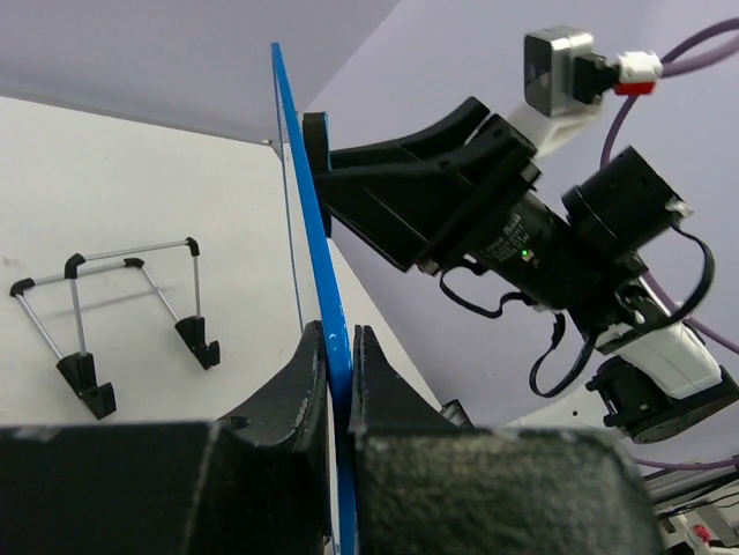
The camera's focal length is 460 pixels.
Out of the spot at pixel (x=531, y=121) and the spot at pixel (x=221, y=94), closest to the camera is the spot at pixel (x=531, y=121).
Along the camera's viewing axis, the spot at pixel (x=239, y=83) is 86.9 centimetres out.
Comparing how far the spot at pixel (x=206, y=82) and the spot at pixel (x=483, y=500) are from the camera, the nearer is the spot at pixel (x=483, y=500).
